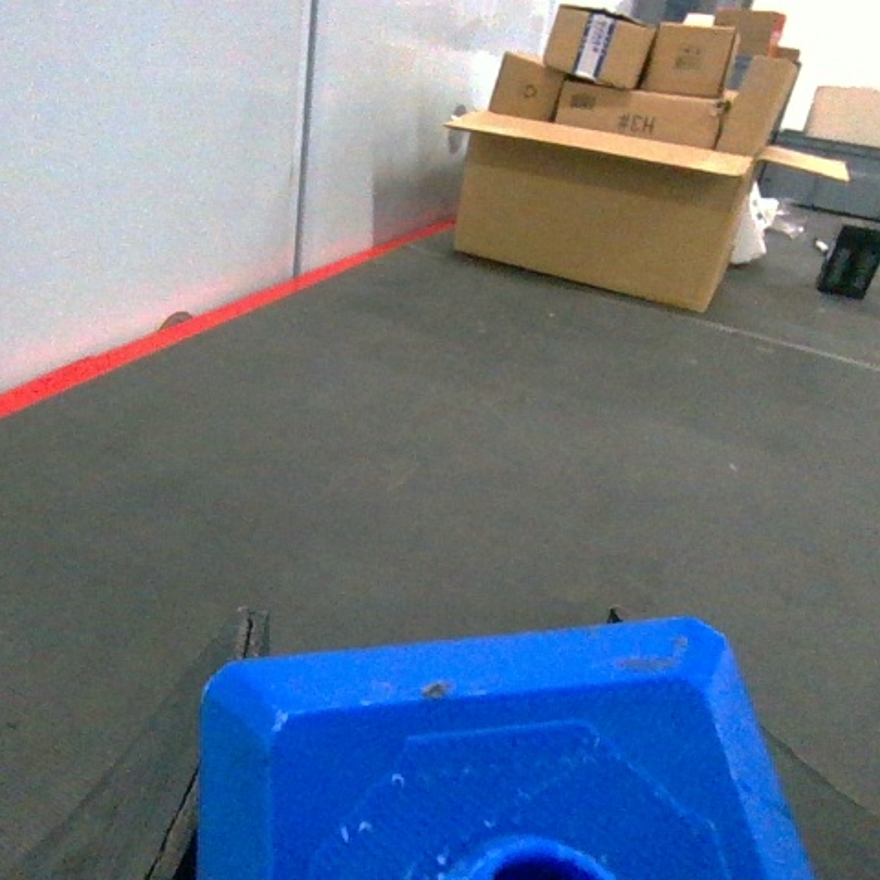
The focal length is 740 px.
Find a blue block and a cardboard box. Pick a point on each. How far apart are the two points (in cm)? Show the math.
Blue block: at (598, 752), depth ≈ 5.9 cm
Cardboard box: at (598, 44), depth ≈ 116.4 cm
Offset in the image plane ≈ 77.1 cm
Depth offset = 116.4 − 5.9 = 110.5 cm
Total distance = √(offset in the image plane² + depth offset²) = √(77.1² + 110.5²) = 134.7 cm
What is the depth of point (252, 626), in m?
0.097
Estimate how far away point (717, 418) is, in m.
0.875
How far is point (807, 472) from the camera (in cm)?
78.1
